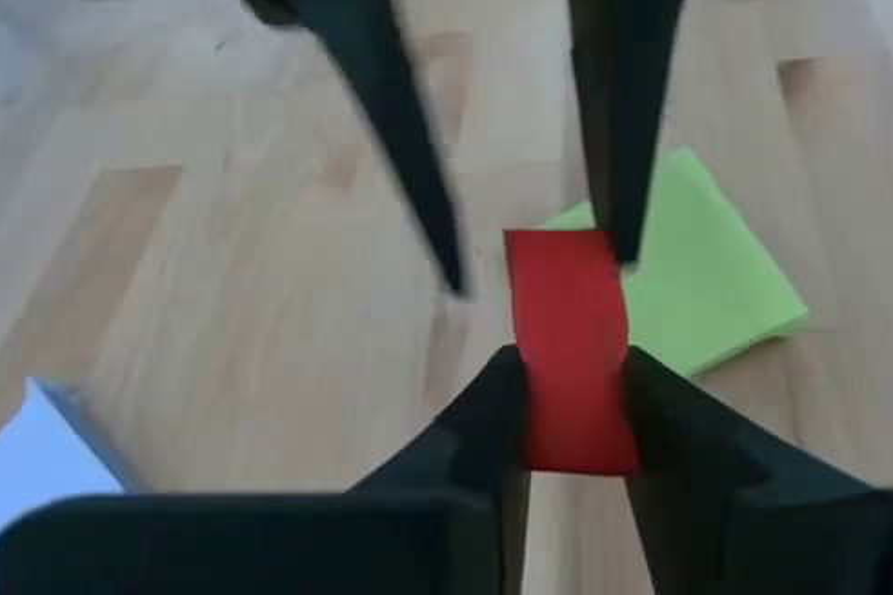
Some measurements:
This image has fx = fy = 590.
I want to know how far the small red rectangular block is from the camera.
Approximately 10.1cm.
Hey, how wide's the small red rectangular block?
I'd say 1.7cm.
